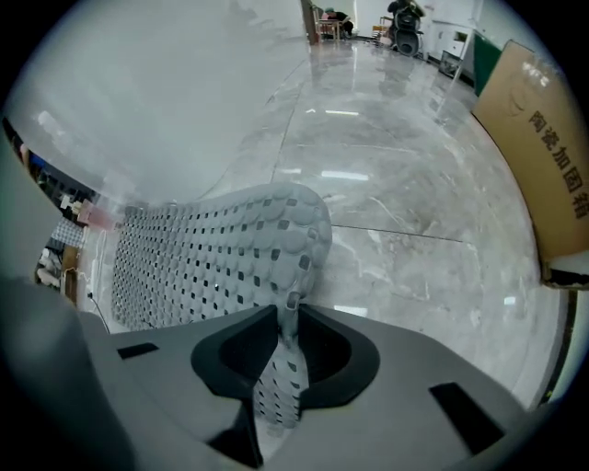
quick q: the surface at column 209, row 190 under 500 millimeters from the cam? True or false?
True.
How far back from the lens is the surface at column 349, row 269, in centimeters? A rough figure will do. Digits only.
17
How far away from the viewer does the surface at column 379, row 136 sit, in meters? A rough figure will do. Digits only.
0.22
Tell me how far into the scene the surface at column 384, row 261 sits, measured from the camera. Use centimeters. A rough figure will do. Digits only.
16
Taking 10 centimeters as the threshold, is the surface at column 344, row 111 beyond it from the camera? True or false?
True.
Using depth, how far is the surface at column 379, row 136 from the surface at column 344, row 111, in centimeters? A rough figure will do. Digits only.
12
